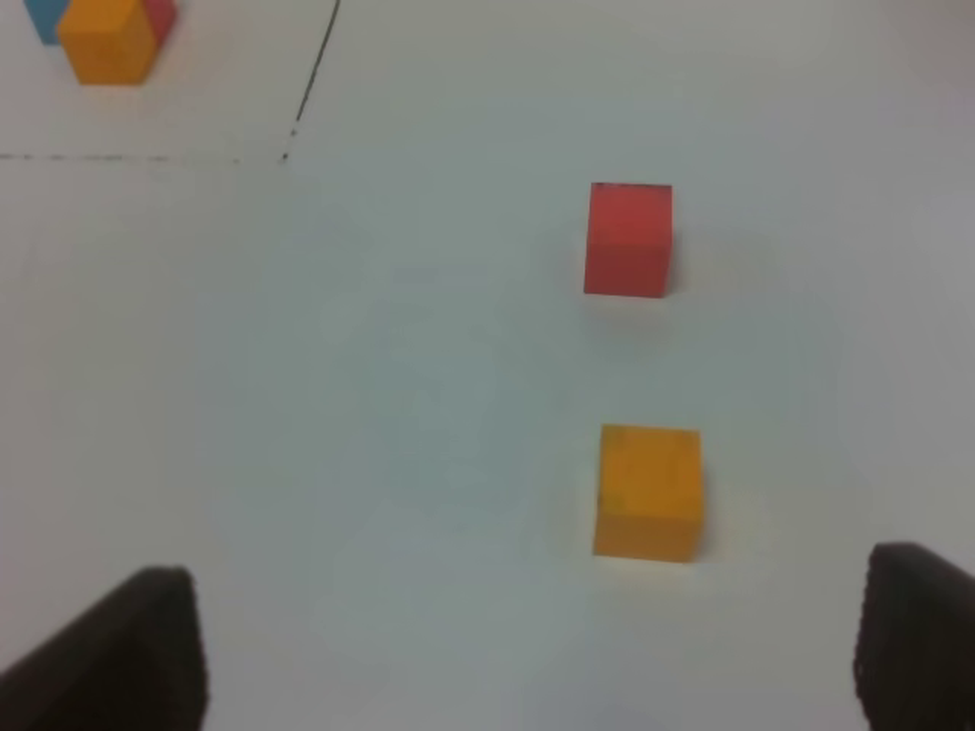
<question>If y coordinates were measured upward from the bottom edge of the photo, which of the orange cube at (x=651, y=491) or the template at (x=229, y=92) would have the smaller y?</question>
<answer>the orange cube</answer>
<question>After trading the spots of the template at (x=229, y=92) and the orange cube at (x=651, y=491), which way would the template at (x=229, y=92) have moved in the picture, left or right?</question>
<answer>right</answer>
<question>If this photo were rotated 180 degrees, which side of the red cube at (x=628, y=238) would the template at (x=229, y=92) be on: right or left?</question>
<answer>right</answer>
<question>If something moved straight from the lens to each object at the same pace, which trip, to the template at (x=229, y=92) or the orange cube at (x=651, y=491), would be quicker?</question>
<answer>the orange cube</answer>
